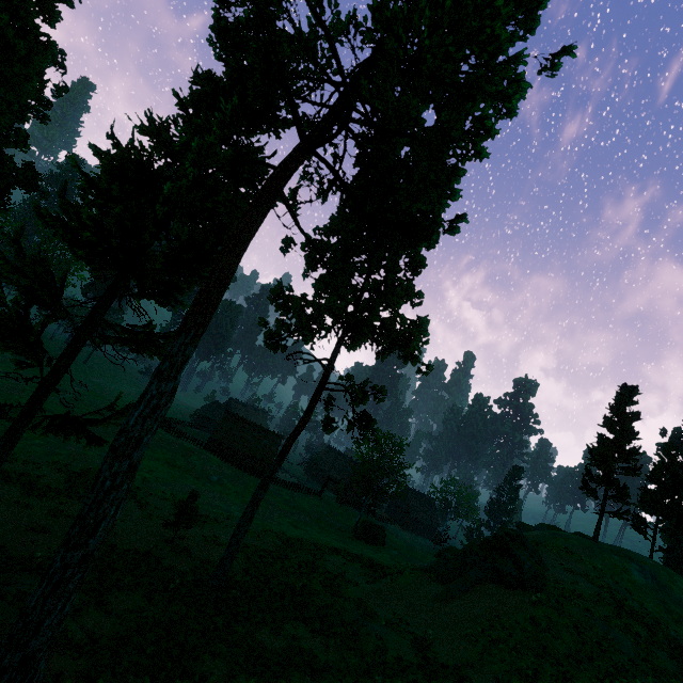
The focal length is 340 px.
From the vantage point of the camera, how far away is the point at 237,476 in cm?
4909

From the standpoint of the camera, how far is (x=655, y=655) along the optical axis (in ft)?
58.0

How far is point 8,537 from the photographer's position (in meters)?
17.5

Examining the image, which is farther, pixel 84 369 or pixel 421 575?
pixel 84 369

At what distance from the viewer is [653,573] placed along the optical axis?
98.1ft

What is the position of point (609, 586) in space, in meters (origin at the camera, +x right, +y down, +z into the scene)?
(20.69, 18.88, 26.33)

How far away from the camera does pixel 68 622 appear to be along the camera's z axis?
39.7 feet

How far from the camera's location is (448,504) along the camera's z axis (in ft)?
243

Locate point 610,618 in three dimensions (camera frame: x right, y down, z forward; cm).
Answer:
(1546, 1589, 1959)

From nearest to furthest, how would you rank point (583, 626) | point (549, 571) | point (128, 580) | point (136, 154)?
1. point (136, 154)
2. point (128, 580)
3. point (583, 626)
4. point (549, 571)

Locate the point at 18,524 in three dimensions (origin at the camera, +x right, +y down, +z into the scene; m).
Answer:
(-17.96, 10.18, 19.00)

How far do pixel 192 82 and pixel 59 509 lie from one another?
27.9m

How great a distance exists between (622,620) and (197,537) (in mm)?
27992

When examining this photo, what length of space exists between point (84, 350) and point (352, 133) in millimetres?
86181

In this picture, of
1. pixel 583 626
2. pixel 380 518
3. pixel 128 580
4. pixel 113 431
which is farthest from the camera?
pixel 380 518

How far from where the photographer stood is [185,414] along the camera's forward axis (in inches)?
3071

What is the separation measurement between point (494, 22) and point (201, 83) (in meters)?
15.5

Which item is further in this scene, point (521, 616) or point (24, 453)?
point (24, 453)

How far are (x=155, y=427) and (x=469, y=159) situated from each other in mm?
13980

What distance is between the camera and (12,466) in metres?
25.5

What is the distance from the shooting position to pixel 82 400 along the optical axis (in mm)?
51625

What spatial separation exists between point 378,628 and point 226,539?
14677 mm

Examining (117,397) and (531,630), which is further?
(531,630)
